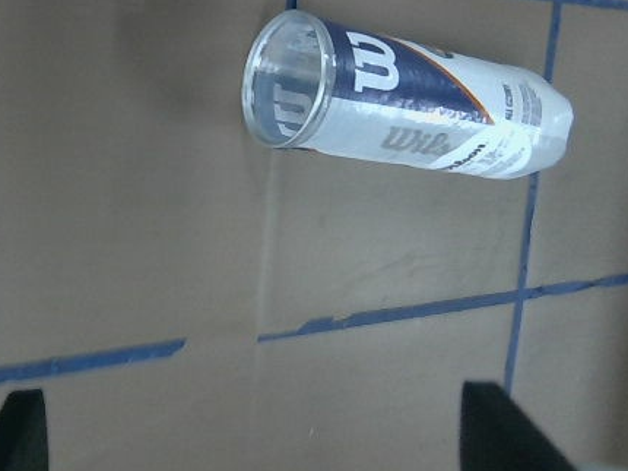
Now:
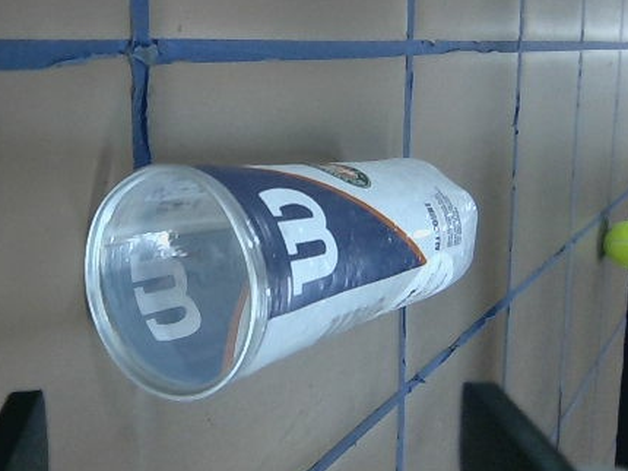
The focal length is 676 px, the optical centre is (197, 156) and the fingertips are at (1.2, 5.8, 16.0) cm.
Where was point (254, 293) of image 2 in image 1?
[324, 81]
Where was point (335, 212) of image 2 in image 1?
[404, 58]
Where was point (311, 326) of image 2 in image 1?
[370, 123]
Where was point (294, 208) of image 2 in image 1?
[370, 46]
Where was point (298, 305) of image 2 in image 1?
[357, 99]
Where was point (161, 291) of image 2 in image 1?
[286, 91]
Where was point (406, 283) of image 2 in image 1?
[471, 132]
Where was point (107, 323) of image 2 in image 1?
[250, 105]
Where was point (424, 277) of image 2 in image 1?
[492, 137]
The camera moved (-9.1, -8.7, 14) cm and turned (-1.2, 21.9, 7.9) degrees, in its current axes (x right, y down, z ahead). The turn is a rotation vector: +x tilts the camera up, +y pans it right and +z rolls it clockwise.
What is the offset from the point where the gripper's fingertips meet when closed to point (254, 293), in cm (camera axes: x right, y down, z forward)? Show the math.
Same point in image 1: (324, 81)
Lens distortion: small
Without the rotation = (324, 81) rotated by (1.2, -21.9, -7.9) degrees = (50, 67)
Disparity in y = 67 - 293 = -226 px
Pixels from centre = 67 - 156 = -89 px
Depth = (focal length · move down - pixels from centre · move ahead) / disparity = (676 · (-8.7) - (-89) · 14) / (-226) = (-5881.2 - (-1246)) / (-226) = -4635.2 / (-226) = 20.5 cm
Right of the camera = (x - centre x) · depth / focal length = (254 - 197) · 20.5 / 676 = 1.7 cm
Down from the camera = (y - centre y) · depth / focal length = (293 - 156) · 20.5 / 676 = 4.2 cm
Offset = (right, down, depth) - fingertips = (1.7, 4.2, 20.5) - (1.2, 5.8, 16.0) = (0.5, -1.6, 4.5) cm
Is that point where the fingertips would close? no
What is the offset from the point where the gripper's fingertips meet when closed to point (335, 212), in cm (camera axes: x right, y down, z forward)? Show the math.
Same point in image 1: (404, 58)
Lens distortion: small
Without the rotation = (404, 58) rotated by (1.2, -21.9, -7.9) degrees = (125, 38)
Disparity in x = 125 - 335 = -210 px
Pixels from centre = 125 - 197 = -72 px
Depth = (focal length · move right - pixels from centre · move ahead) / disparity = (676 · (-9.1) - (-72) · 14) / (-210) = (-6151.6 - (-1008)) / (-210) = -5143.6 / (-210) = 24.5 cm
Right of the camera = (x - centre x) · depth / focal length = (335 - 197) · 24.5 / 676 = 5.0 cm
Down from the camera = (y - centre y) · depth / focal length = (212 - 156) · 24.5 / 676 = 2.0 cm
Offset = (right, down, depth) - fingertips = (5.0, 2.0, 24.5) - (1.2, 5.8, 16.0) = (3.8, -3.8, 8.5) cm
Is that point where the fingertips would close? no
